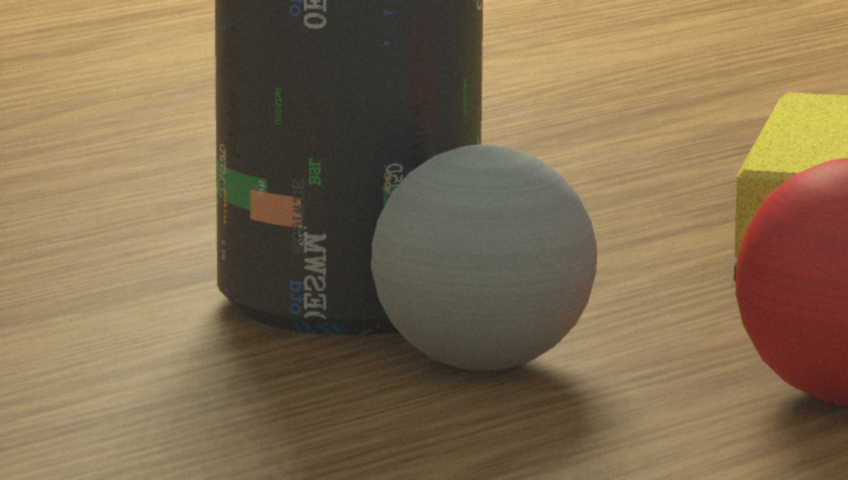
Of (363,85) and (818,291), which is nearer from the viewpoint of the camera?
(818,291)

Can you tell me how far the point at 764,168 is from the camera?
0.953 m

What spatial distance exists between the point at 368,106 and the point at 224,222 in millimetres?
57

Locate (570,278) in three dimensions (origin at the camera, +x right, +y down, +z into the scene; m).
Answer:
(0.036, 0.009, 0.859)

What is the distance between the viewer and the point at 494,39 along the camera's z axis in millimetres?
1281

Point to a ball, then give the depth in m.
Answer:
[484, 257], 0.848 m

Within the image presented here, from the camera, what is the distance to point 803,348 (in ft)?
2.727

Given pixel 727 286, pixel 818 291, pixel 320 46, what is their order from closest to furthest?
pixel 818 291, pixel 320 46, pixel 727 286

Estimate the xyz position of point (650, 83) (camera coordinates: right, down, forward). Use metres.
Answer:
(0.079, -0.054, 1.210)

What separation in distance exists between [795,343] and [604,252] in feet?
0.543

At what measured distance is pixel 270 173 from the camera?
899 mm

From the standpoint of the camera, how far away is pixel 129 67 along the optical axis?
4.031 ft

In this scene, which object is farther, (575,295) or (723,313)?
(723,313)

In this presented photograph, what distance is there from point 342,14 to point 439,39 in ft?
0.090

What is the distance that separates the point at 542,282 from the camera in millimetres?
853

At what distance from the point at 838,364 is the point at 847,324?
1.1 cm

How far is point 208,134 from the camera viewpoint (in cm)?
113.0

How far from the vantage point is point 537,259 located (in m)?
0.851
